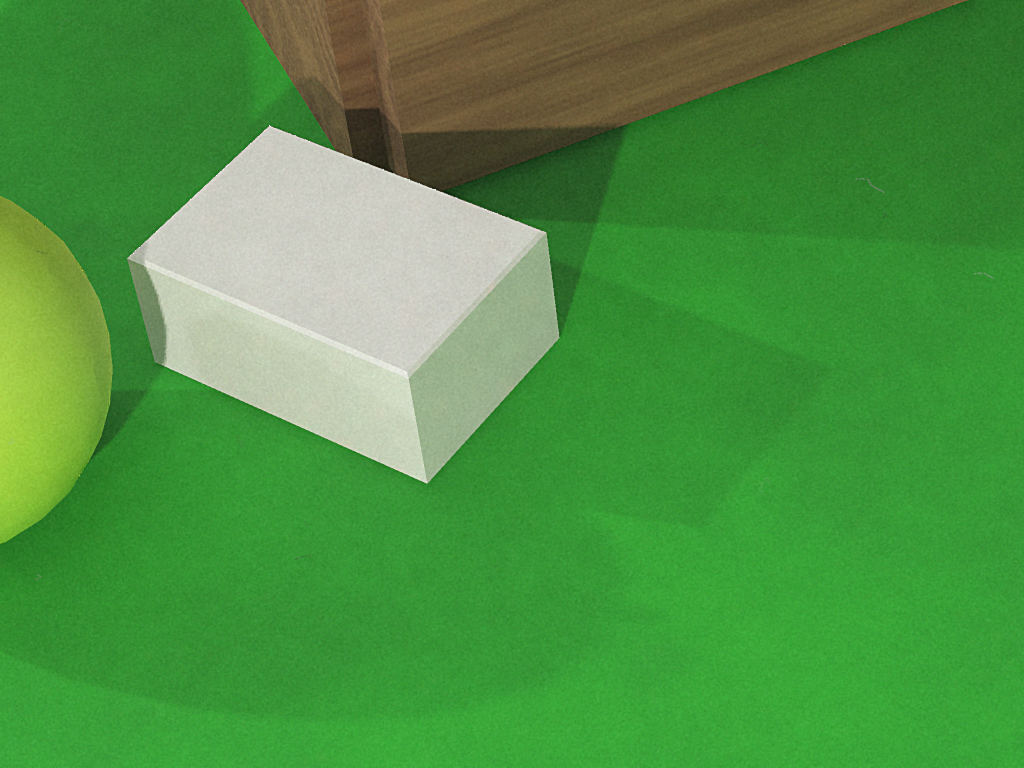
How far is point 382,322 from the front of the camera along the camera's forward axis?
21.21 inches

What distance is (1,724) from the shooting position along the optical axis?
517 millimetres

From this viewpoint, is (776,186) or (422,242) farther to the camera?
(776,186)

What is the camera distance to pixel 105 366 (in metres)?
0.533

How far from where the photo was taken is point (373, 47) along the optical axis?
1.928 ft

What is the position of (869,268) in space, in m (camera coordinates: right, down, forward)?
(0.075, -0.024, 0.581)

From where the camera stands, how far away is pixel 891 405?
21.75 inches

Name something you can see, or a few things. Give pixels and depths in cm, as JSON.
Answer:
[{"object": "box", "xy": [348, 300], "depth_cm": 54.4}]

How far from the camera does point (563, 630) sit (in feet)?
1.705

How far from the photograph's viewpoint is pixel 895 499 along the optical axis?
1.754 ft

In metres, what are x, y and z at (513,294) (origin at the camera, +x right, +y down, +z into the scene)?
(0.000, -0.018, 0.551)

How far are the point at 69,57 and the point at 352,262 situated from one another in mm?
141

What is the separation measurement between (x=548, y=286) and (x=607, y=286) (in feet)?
0.085

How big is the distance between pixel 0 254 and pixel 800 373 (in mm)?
161

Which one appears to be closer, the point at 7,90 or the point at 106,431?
the point at 106,431

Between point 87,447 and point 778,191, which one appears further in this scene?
point 778,191

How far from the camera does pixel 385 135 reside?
0.608 m

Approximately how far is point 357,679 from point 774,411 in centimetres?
10.2
